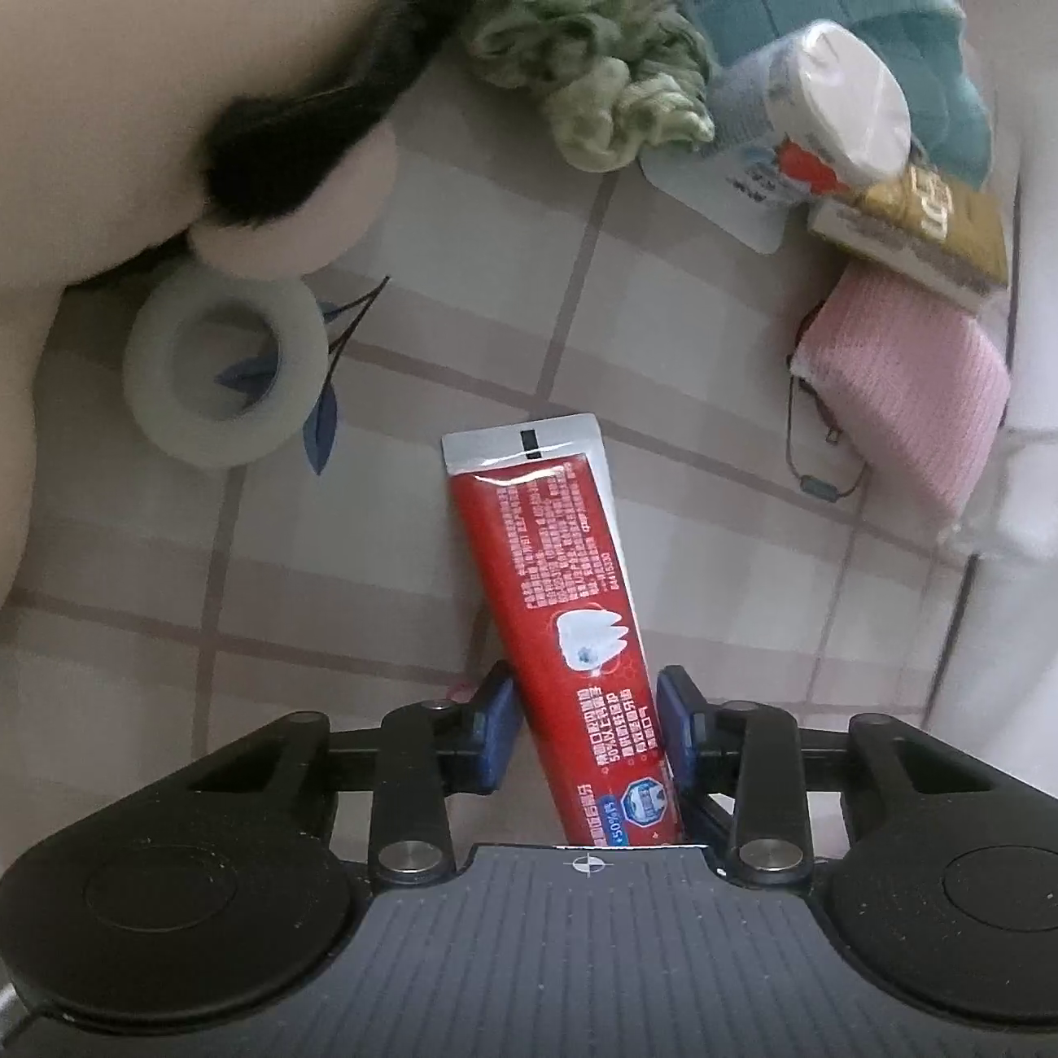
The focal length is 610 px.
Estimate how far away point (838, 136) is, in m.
0.117
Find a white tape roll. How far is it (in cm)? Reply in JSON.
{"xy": [207, 442], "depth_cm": 11.6}
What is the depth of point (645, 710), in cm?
12.3
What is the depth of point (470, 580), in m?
0.154
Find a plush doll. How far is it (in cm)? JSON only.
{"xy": [274, 82], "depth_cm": 5.1}
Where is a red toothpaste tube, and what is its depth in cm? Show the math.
Location: (532, 487)
Edges: (506, 650), (637, 623)
Apparent size = √((637 − 506)² + (650 − 623)²) = 134 px
Physical size ≈ 2.7 cm
Depth = focal length × physical size ÷ apparent size = 610 × 2.7 ÷ 134 = 12.3 cm
